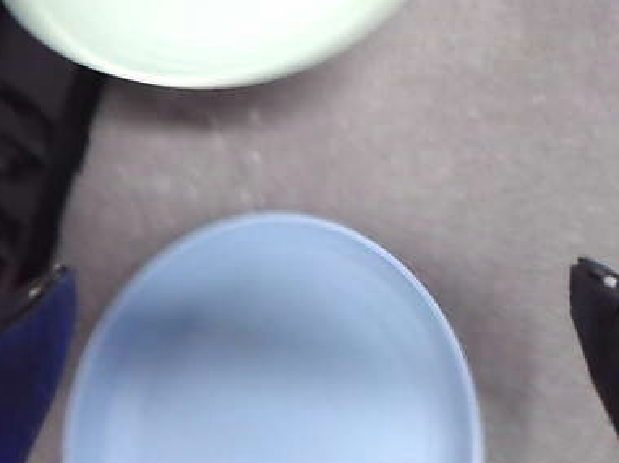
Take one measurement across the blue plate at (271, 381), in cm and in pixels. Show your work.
Real size ≈ 19.5 cm
Edges: (76, 369), (467, 369)
Size in the image = 467 - 76 = 391 px
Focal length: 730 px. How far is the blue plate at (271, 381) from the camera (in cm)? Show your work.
Depth = focal length * real size / size in the image = 730 * 19.5 / 391 = 36.4 cm
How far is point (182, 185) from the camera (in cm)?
42.2
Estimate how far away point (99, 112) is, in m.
0.460
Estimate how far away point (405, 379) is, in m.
0.340
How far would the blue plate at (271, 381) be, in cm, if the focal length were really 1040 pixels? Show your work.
Depth = focal length * real size / size in the image = 1040 * 19.5 / 391 = 51.9 cm
